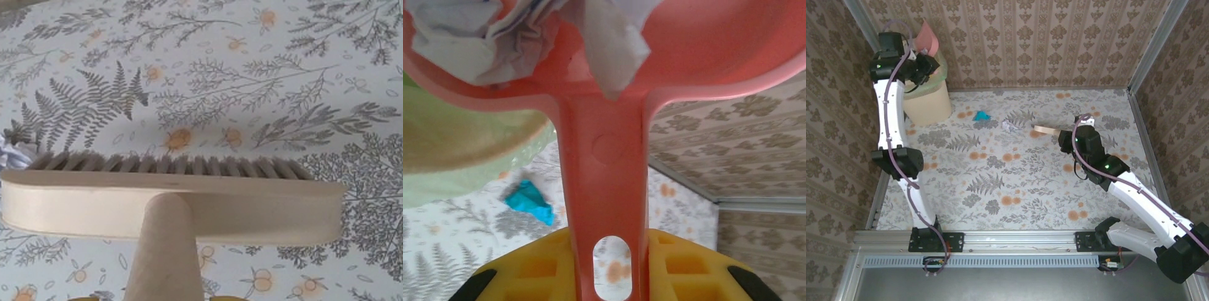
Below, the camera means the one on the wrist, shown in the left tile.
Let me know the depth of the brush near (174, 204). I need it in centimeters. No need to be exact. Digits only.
19
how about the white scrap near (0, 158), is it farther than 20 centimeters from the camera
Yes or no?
Yes.
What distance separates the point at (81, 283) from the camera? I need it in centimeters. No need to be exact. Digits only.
35
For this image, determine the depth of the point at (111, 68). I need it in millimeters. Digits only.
463
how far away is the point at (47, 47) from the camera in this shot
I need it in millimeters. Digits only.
501
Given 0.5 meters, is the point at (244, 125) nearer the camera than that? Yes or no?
Yes.
